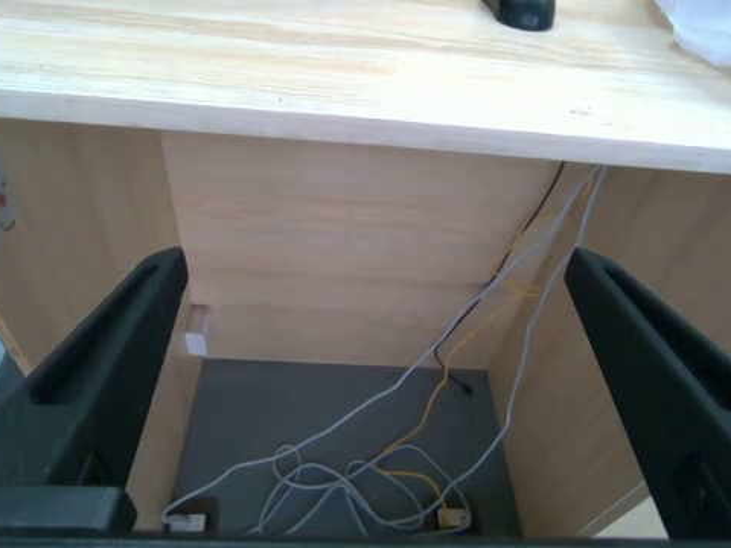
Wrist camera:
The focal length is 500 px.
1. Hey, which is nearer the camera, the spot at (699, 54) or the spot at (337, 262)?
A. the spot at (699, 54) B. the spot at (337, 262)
A.
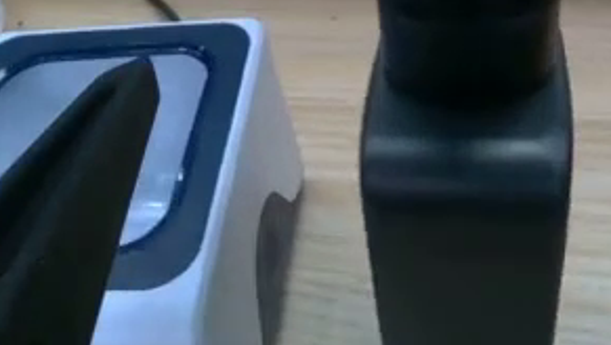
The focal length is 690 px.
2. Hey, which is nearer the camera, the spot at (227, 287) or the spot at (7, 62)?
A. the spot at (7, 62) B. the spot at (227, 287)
B.
